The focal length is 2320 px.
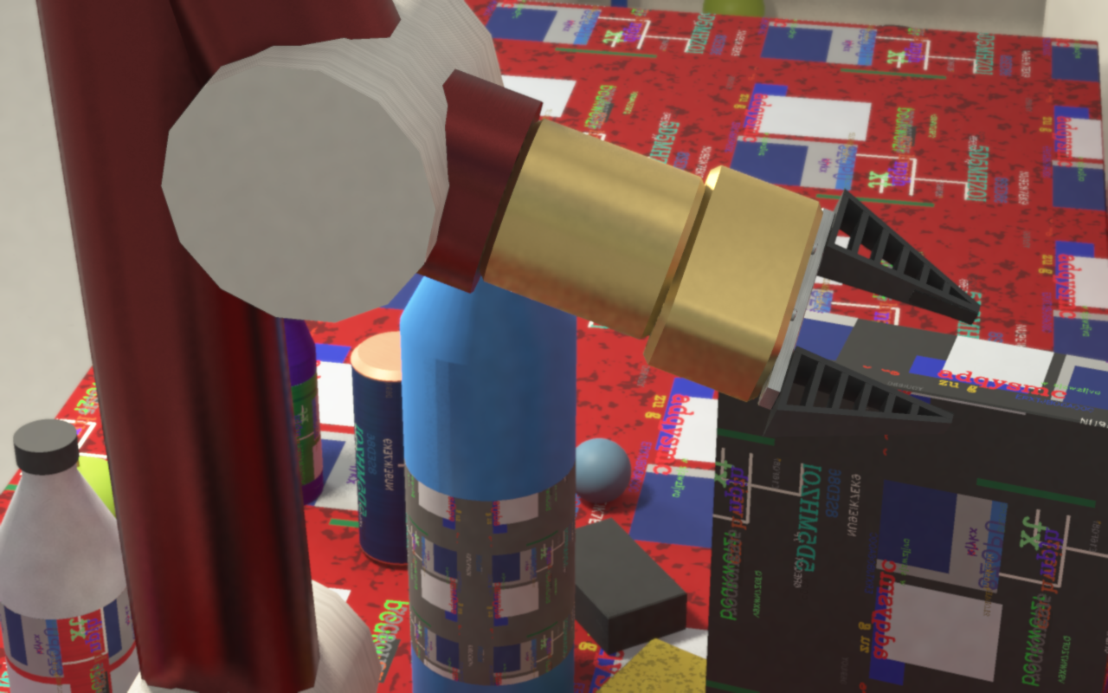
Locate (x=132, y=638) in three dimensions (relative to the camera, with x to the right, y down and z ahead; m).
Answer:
(-0.210, 0.145, 1.154)

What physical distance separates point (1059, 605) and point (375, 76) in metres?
0.39

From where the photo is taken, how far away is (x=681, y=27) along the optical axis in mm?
2102

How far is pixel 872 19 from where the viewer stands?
8.904 ft

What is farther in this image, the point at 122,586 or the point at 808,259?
the point at 122,586

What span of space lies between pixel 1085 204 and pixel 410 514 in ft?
2.62

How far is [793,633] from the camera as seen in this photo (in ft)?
3.51

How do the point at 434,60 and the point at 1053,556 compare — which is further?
the point at 1053,556

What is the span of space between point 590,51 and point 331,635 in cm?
105.8

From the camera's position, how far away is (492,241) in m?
0.88

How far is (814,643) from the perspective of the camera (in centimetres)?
106.9

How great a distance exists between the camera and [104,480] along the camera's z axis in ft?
4.45

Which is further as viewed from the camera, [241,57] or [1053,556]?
[1053,556]

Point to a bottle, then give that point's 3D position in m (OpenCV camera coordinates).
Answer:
(61, 575), at (-0.235, 0.109, 1.105)

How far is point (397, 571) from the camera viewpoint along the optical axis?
1.36 metres

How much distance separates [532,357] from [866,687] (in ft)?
0.73

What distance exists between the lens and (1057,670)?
102.9cm

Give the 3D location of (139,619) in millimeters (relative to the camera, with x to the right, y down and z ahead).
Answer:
(-182, 120, 1018)
